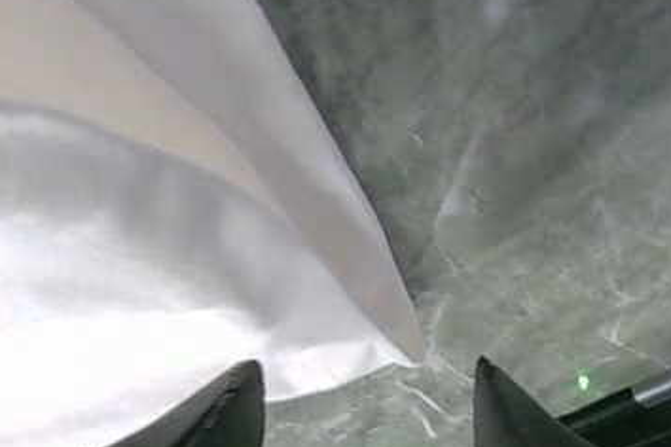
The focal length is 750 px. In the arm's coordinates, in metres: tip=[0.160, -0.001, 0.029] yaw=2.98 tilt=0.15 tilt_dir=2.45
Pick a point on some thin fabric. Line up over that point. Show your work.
Thin fabric: pixel (59, 290)
Spot straight below the gripper: (358, 323)
Error right in the image: about -0.051 m
Error up in the image: about 0.029 m
Image right, in the arm's axes = (cos(yaw), sin(yaw)) = (cos(2.98), sin(2.98)) = (-0.987, 0.161)
Image up, in the arm's axes = (-sin(yaw), cos(yaw)) = (-0.161, -0.987)
Move = error right * image right + error up * image up = -0.051 * (-0.987, 0.161) + 0.029 * (-0.161, -0.987) = (0.046, -0.037) m
Target = tip + move = (0.160, -0.001) + (0.046, -0.037) = (0.206, -0.038) m
Length of the move = sqrt(0.046^2 + (-0.037)^2) = 0.059 m
Lined up before the move (within 0.02 m)? 0.059 >= 0.02, so no
